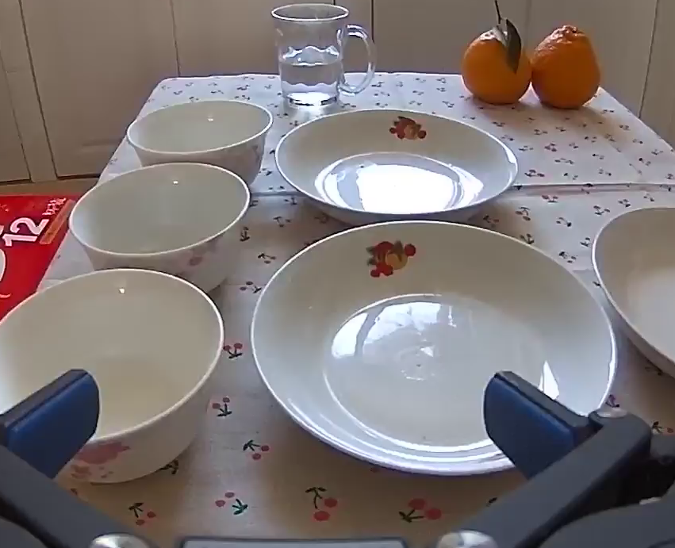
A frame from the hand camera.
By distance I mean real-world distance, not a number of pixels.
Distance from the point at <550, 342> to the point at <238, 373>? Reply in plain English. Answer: Somewhere around 6.5in.
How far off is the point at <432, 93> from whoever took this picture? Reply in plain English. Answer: 25.0in.
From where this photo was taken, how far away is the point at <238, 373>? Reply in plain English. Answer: It's about 11.8in away.
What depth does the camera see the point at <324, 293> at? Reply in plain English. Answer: Looks like 12.9in.
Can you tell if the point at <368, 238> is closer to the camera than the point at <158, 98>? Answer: Yes
